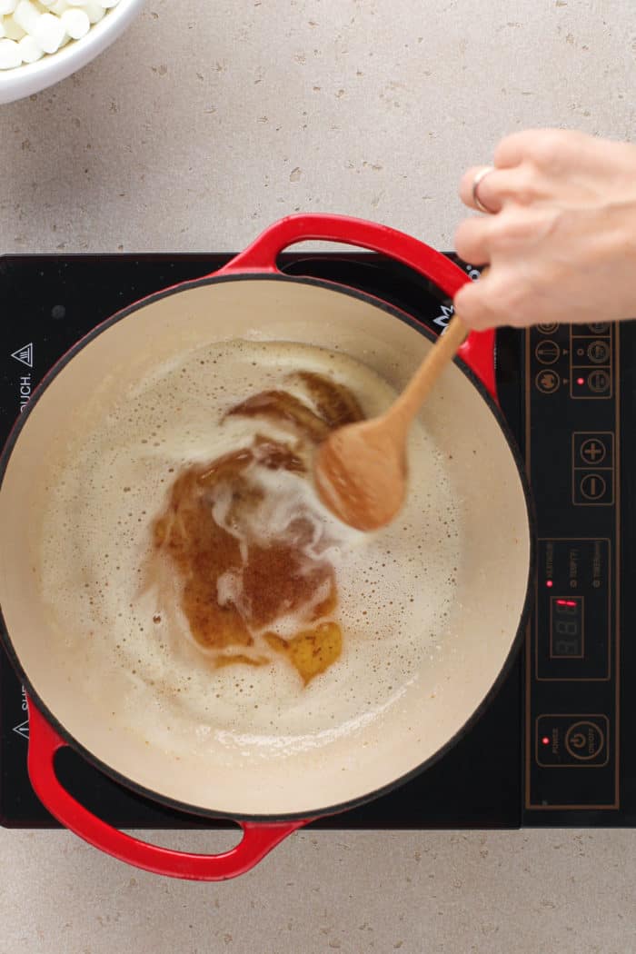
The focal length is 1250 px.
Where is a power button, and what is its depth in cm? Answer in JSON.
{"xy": [572, 740], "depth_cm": 63.4}
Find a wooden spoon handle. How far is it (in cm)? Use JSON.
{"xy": [429, 372], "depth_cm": 54.7}
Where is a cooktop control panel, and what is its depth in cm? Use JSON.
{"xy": [575, 567], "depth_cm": 62.9}
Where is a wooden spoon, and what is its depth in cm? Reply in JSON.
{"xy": [379, 449], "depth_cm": 58.1}
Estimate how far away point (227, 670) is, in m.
0.68
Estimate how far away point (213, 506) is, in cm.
68.3
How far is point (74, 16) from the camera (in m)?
0.59
